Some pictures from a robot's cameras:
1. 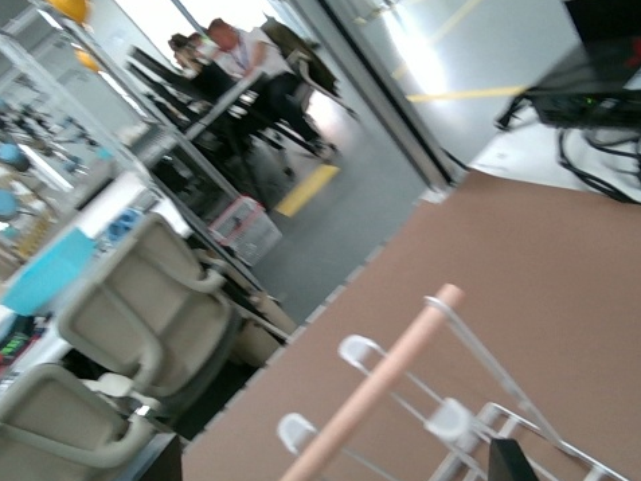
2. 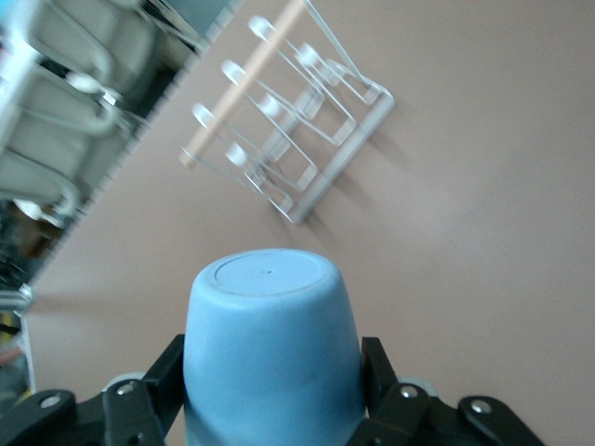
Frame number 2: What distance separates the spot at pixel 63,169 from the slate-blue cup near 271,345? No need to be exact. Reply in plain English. ~1432 mm
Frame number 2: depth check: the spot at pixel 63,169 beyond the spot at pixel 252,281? Yes
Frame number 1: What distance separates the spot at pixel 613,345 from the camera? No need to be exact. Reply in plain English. Close to 386 mm.
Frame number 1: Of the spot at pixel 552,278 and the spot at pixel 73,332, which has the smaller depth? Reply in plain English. The spot at pixel 552,278 sits closer.
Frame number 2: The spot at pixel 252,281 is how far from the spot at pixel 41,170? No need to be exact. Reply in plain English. Looks like 1374 mm.
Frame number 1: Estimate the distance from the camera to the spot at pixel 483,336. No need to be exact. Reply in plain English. Approximately 486 mm.
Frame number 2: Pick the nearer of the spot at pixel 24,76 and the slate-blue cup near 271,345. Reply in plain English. Going with the slate-blue cup near 271,345.
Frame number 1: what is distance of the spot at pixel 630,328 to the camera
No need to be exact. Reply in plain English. The depth is 387 mm.
